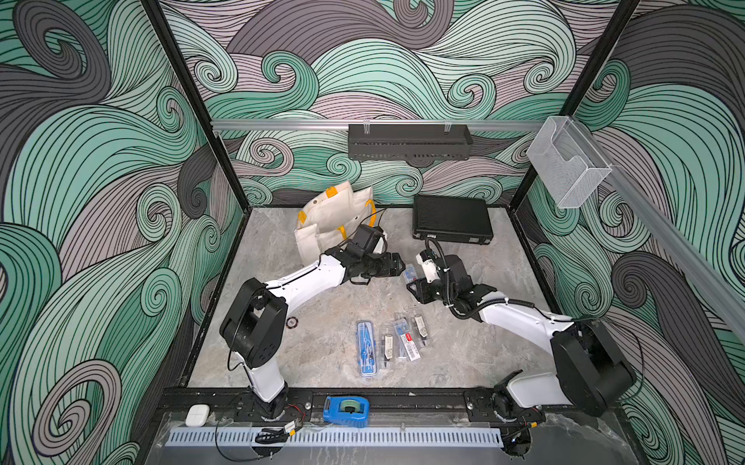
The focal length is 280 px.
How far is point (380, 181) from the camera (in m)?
1.19
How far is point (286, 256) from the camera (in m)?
1.07
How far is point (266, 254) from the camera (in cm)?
107.6
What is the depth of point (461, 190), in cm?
122.8
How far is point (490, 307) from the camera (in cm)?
58.9
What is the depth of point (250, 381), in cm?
56.6
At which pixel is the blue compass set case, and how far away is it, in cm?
(366, 340), 85.2 cm
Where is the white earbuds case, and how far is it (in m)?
(197, 415), 0.718 m
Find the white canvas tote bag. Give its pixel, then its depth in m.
(333, 217), 1.070 m
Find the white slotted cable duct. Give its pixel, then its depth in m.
(174, 437), 0.710 m
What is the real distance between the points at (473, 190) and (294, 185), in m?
0.78
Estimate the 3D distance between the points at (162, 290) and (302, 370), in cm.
44.9
